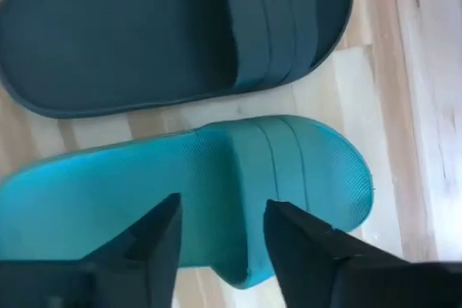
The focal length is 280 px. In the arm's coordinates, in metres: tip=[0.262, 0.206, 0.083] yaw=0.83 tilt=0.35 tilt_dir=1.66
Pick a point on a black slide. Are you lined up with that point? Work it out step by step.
Black slide: at (144, 51)
Where the gripper would land: (186, 172)
Error right in the picture ≈ -0.026 m
Error up in the picture ≈ 0.075 m
Picture right, in the arm's axes = (cos(yaw), sin(yaw)) = (cos(0.83), sin(0.83)) = (0.675, 0.738)
Picture up, in the arm's axes = (-sin(yaw), cos(yaw)) = (-0.738, 0.675)
Move = error right × picture right + error up × picture up = -0.026 × (0.675, 0.738) + 0.075 × (-0.738, 0.675) = (-0.073, 0.031) m
Goal = tip + move = (0.262, 0.206) + (-0.073, 0.031) = (0.189, 0.237) m
Length of the move = √((-0.073)² + 0.031²) = 0.079 m
Lined up (within 0.02 m)? 0.079 ≥ 0.02, so no
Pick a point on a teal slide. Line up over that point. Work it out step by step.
Teal slide: at (152, 184)
Where the gripper would land: (186, 172)
Error right in the picture ≈ -0.022 m
Error up in the picture ≈ -0.008 m
Picture right, in the arm's axes = (cos(yaw), sin(yaw)) = (cos(0.83), sin(0.83)) = (0.675, 0.738)
Picture up, in the arm's axes = (-sin(yaw), cos(yaw)) = (-0.738, 0.675)
Move = error right × picture right + error up × picture up = -0.022 × (0.675, 0.738) + (-0.008) × (-0.738, 0.675) = (-0.009, -0.022) m
Goal = tip + move = (0.262, 0.206) + (-0.009, -0.022) = (0.253, 0.184) m
Length of the move = √((-0.009)² + (-0.022)²) = 0.024 m
Lined up before moving (within 0.02 m)? 0.024 ≥ 0.02, so no
